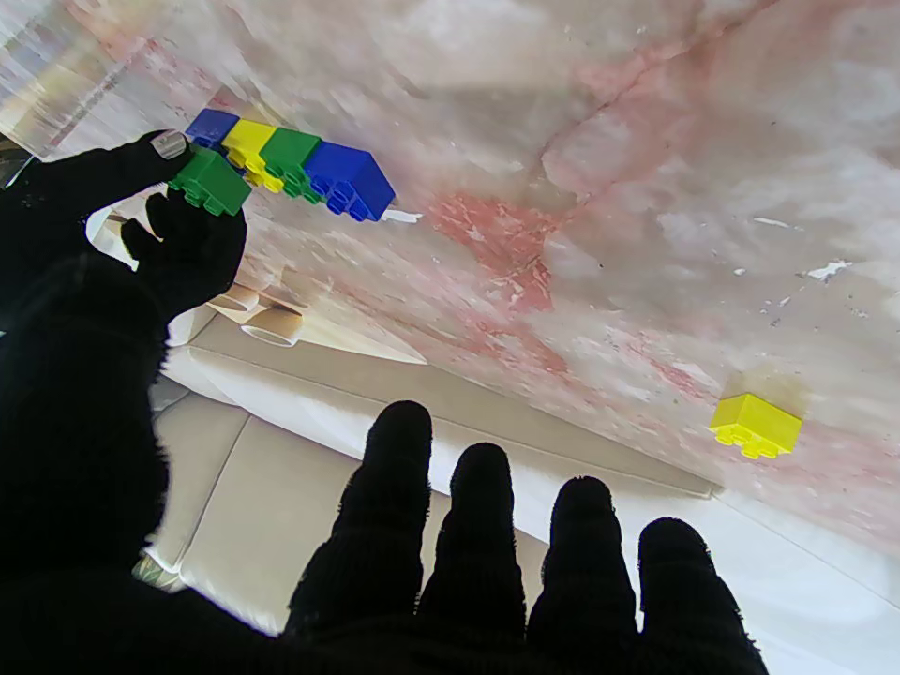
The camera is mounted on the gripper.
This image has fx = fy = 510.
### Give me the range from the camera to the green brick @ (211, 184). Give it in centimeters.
26.8 cm

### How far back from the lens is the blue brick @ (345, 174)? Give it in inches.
9.5 in

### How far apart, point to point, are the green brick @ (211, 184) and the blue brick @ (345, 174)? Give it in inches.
3.2 in

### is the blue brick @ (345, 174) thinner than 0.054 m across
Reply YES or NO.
YES

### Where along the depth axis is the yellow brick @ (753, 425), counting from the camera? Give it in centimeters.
26.9 cm

